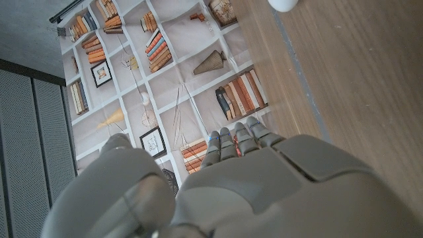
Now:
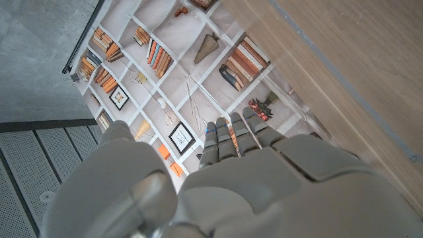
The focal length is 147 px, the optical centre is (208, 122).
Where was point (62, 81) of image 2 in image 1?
[46, 29]
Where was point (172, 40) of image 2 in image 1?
[179, 41]
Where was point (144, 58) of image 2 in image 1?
[143, 45]
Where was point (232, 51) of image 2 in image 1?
[235, 78]
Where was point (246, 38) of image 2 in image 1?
[252, 71]
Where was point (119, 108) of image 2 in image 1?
[97, 84]
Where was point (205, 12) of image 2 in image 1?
[221, 28]
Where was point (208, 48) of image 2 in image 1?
[212, 64]
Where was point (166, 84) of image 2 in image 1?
[157, 81]
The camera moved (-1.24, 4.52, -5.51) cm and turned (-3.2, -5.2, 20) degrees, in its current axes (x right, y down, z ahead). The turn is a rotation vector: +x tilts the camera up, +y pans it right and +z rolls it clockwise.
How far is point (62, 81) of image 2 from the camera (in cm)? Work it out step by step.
Same point in image 1: (46, 29)
Lens distortion: small, but non-square pixels can throw off triangulation
Estimated depth ≈ 106.8 cm
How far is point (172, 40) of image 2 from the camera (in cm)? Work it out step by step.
Same point in image 1: (179, 41)
Lens distortion: small, but non-square pixels can throw off triangulation
Estimated depth ≈ 66.9 cm
